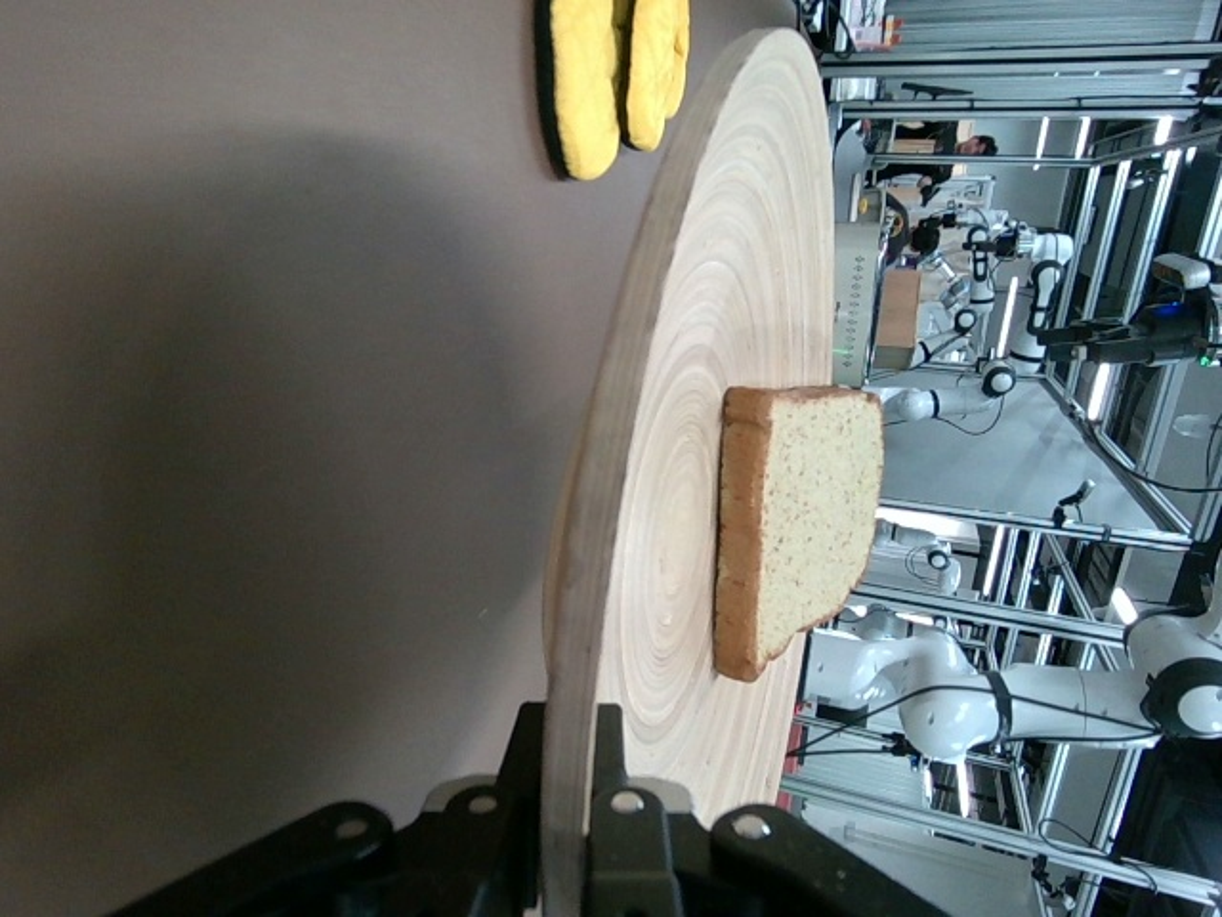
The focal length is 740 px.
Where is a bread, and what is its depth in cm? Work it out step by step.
Position in the image: (799, 447)
Opposite edges: (794, 633), (804, 389)
Size in pixels = sqrt((804 - 794)^2 + (633 - 389)^2) = 244 px
True size ≈ 9.4 cm
Depth = focal length * true size / size in pixels = 740 * 9.4 / 244 = 28.5 cm
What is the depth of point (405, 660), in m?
0.339
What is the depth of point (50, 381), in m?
0.176
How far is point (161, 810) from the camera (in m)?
0.220
